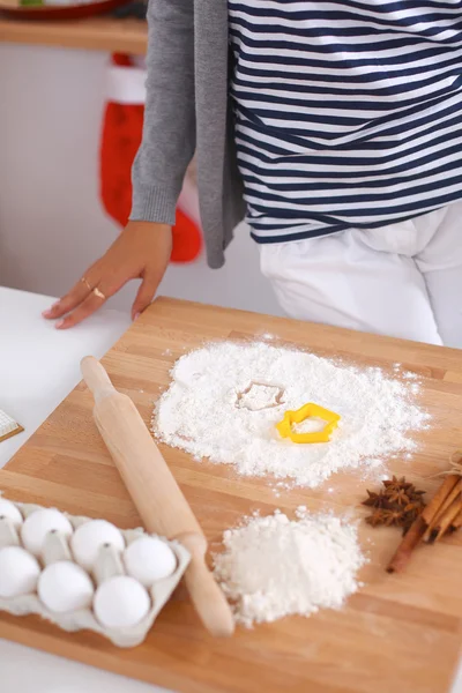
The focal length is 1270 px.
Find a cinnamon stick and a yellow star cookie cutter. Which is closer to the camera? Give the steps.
Cinnamon stick: pixel (422, 524), depth: about 129.6 cm
Yellow star cookie cutter: pixel (303, 417), depth: about 145.0 cm
Depths: 129.6 < 145.0
Answer: cinnamon stick
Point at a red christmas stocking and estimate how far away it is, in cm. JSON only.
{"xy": [126, 151], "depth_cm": 255.2}
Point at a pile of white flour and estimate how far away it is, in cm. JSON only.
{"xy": [259, 397], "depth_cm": 149.1}
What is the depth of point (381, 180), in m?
1.653
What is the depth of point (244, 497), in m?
1.343
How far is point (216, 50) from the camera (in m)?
1.644
